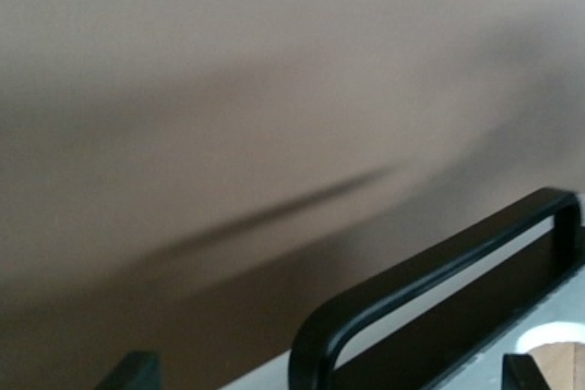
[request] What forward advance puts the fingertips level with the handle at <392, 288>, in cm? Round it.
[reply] 2 cm.
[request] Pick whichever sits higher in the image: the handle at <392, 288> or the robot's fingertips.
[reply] The handle at <392, 288>.
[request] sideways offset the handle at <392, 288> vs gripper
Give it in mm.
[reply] Right by 18 mm.
